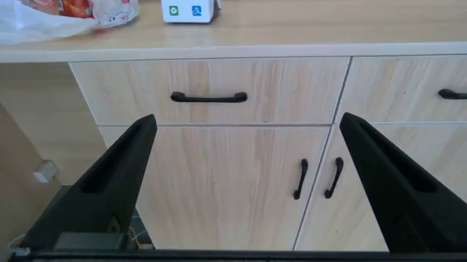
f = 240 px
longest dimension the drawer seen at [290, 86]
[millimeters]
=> 470 millimeters.
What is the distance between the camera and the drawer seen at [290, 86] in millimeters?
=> 429 millimeters.
